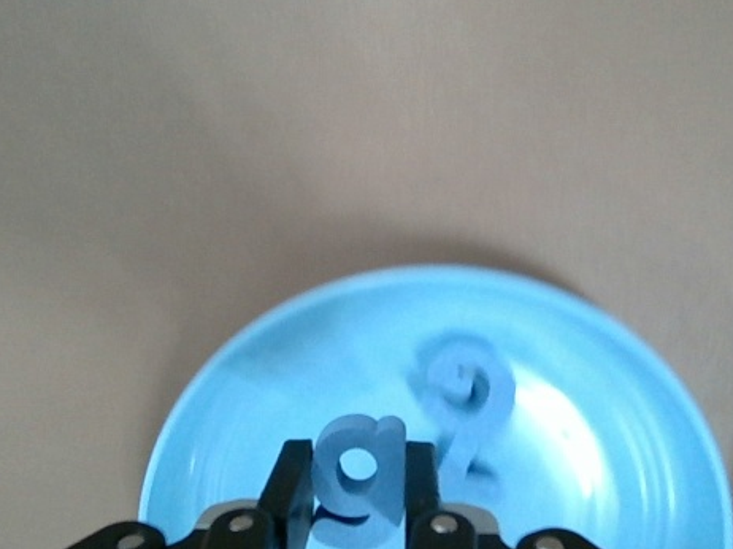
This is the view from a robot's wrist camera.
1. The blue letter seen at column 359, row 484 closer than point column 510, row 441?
yes
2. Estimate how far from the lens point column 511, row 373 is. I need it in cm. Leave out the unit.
20.9
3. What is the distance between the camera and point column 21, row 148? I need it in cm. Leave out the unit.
21.4
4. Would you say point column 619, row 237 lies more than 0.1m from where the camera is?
yes
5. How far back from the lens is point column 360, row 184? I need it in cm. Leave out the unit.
20.8
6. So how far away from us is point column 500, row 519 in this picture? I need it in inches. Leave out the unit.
8.9
